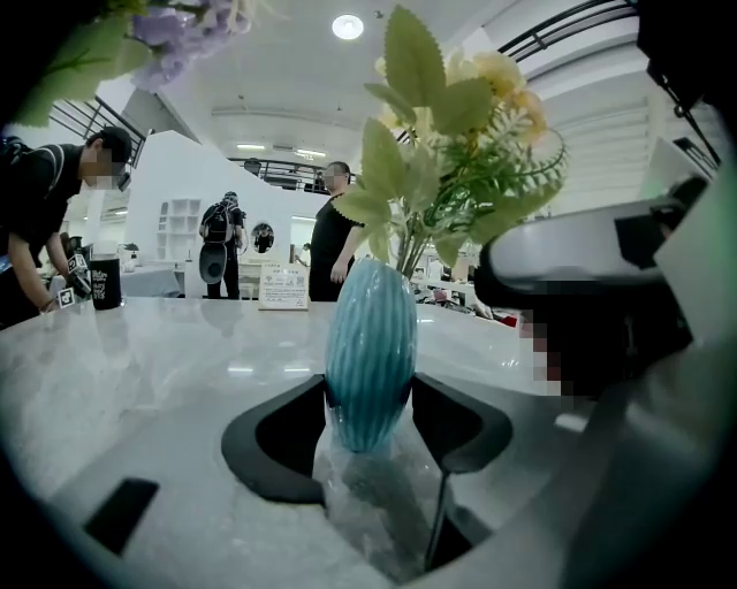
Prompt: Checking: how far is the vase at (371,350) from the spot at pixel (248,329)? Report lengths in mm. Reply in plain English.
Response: The segment joining the vase at (371,350) and the spot at pixel (248,329) has a length of 280 millimeters.

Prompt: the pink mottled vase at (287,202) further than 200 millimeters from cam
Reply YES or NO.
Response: This image doesn't seem to have a pink mottled vase in it.

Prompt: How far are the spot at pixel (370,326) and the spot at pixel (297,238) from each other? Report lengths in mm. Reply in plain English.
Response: The estimated distance from the spot at pixel (297,238) to the spot at pixel (370,326) is 5688 millimeters.

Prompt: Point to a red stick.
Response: I don't see a red stick.

